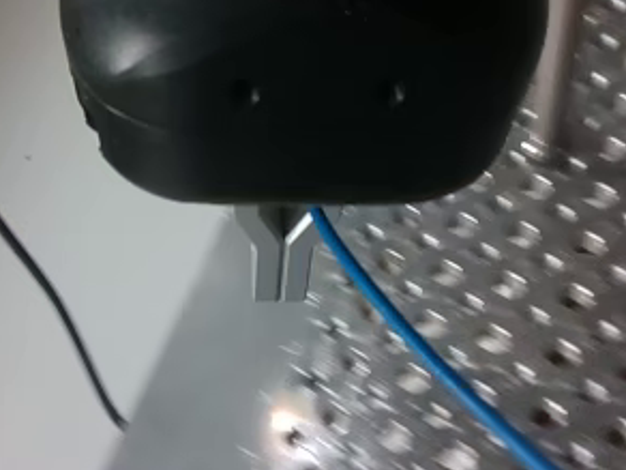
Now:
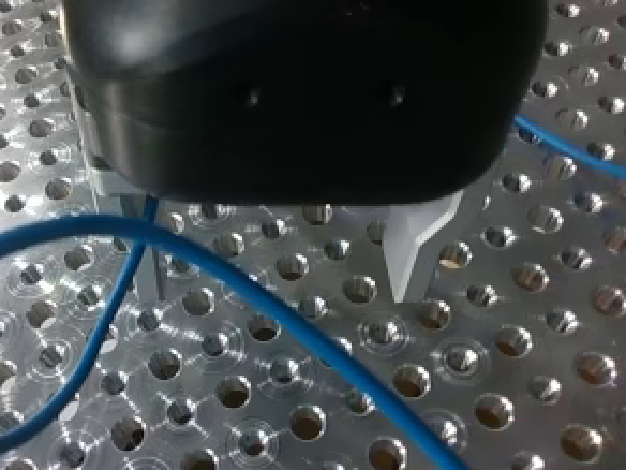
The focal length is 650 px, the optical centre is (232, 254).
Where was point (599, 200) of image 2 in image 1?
out of view
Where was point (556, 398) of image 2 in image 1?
out of view
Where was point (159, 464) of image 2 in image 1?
out of view
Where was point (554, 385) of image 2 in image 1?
out of view
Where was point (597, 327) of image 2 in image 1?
out of view
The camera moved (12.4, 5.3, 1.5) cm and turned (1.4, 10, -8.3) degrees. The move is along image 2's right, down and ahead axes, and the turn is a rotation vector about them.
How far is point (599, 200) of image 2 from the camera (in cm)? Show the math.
Match in image 1: out of view, so can't triangulate
Depth ≈ 18.7 cm
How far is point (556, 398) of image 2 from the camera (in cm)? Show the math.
Match in image 1: out of view, so can't triangulate
Depth ≈ 15.9 cm
